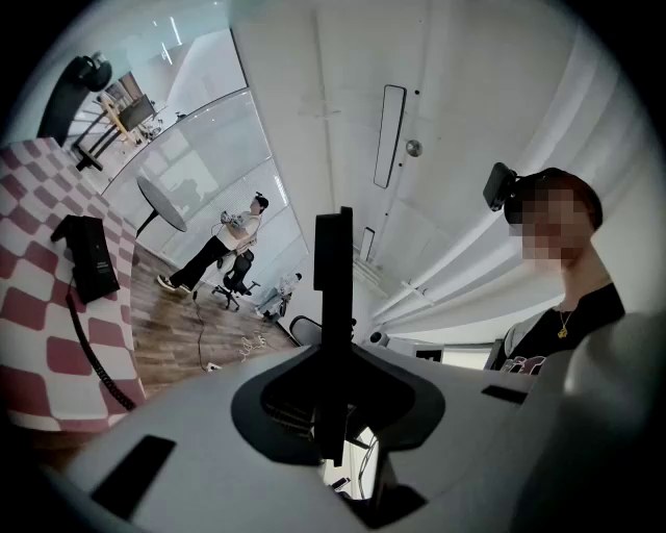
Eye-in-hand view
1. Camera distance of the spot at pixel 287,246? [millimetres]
Estimated at 3970 mm.
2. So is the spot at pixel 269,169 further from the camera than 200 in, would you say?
No
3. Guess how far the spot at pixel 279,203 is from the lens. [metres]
Maybe 2.931 m.
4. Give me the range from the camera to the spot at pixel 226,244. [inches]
The camera is 71.2 in from the spot at pixel 226,244.
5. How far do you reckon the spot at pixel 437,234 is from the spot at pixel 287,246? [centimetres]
That's roughly 333.4 cm.
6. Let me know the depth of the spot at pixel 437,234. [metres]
About 2.243 m from the camera.
